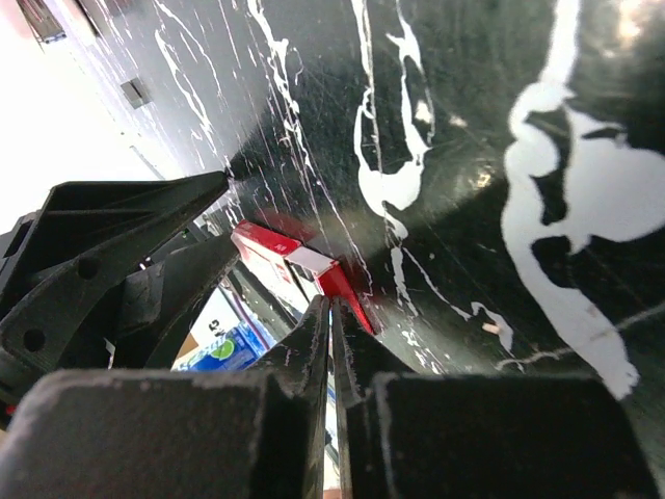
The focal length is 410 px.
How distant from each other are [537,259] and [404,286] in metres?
0.05

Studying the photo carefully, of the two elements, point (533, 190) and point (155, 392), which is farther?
point (533, 190)

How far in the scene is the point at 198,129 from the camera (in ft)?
0.66

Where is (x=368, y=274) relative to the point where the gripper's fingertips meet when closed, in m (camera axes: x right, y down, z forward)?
(0.012, -0.013, -0.020)

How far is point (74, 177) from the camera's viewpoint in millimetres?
691

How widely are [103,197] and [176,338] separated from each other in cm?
7.8

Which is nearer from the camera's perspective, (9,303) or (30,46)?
(9,303)

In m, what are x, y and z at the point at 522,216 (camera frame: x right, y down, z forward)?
(0.028, -0.006, 0.062)

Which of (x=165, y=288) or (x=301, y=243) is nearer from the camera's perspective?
(x=301, y=243)

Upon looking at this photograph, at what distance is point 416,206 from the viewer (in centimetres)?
8.4

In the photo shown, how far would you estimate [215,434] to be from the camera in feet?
0.12

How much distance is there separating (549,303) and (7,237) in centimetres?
21.2

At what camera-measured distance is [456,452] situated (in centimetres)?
3.2

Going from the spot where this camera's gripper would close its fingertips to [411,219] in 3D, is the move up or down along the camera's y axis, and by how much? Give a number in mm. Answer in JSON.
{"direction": "up", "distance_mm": 27}

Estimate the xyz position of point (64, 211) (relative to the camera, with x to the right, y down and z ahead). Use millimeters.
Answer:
(-120, -19, 178)

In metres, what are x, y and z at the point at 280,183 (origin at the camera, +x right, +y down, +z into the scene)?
(-0.021, -0.026, 0.148)

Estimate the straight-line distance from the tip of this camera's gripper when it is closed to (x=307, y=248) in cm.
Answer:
2.8

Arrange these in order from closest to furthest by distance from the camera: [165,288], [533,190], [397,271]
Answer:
[533,190] → [397,271] → [165,288]

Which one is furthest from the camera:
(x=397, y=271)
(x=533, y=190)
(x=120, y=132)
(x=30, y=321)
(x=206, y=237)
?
(x=120, y=132)

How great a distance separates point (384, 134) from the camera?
7.8 centimetres

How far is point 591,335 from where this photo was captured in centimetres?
6.4

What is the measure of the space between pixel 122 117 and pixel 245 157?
0.44 m

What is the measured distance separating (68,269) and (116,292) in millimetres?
72

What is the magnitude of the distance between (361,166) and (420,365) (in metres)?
0.04

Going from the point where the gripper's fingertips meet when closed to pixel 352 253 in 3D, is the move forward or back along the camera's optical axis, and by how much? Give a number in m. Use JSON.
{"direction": "back", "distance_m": 0.020}

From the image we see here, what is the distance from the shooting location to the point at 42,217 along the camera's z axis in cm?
17.2

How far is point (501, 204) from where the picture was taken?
2.51 inches
